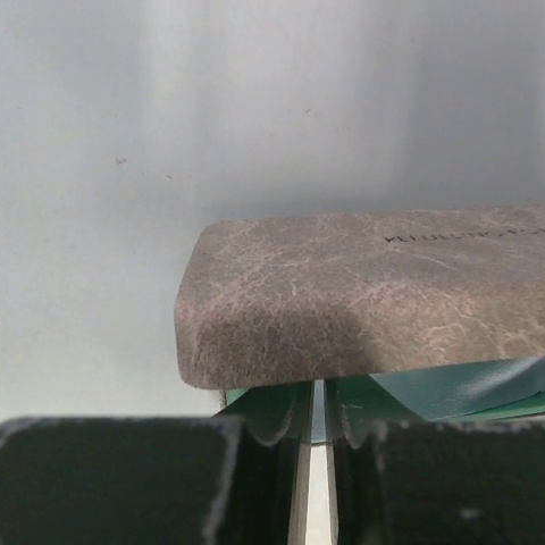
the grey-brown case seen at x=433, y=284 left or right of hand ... Right
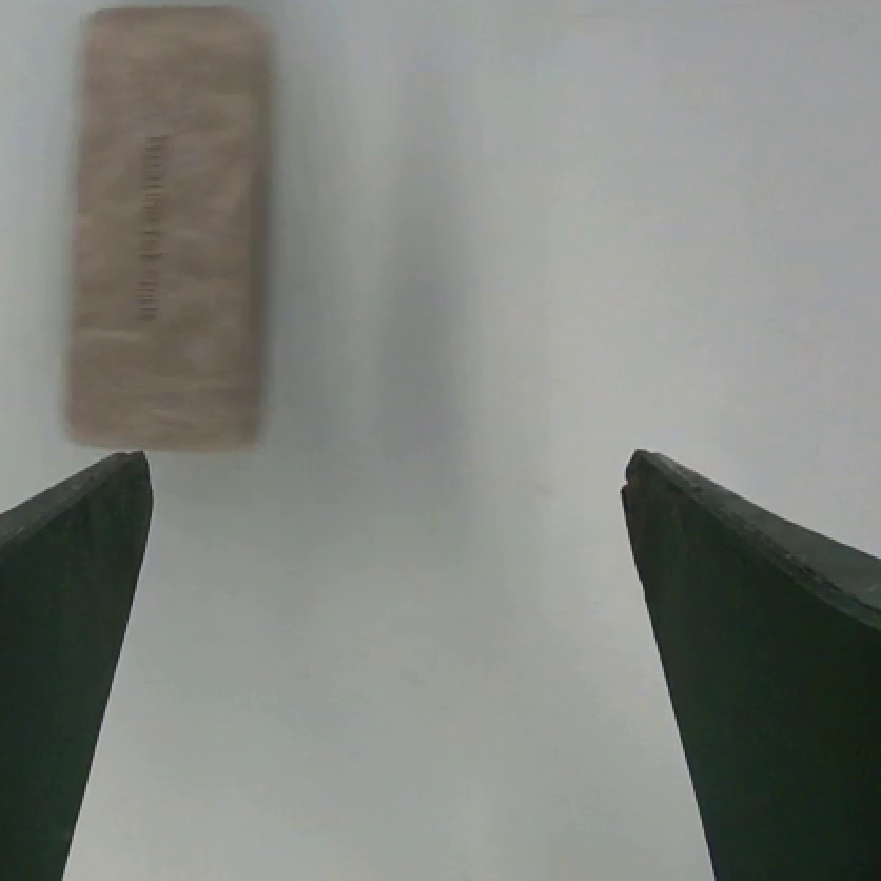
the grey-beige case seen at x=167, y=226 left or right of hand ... Left
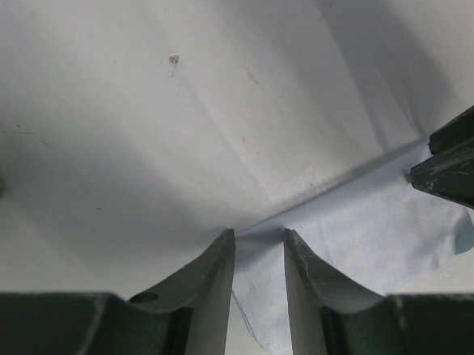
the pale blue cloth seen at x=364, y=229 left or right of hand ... Right
